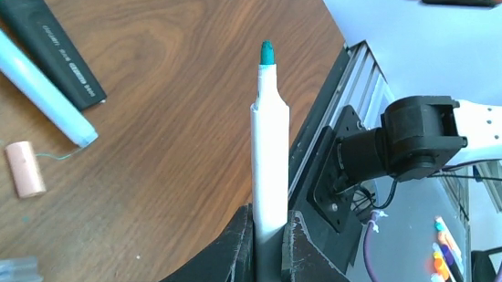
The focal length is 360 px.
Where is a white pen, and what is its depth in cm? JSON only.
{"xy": [268, 148], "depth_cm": 11.2}
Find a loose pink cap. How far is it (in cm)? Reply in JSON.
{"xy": [28, 169], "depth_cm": 19.5}
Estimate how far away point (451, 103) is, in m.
0.394
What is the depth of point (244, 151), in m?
0.348
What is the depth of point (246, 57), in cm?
38.9
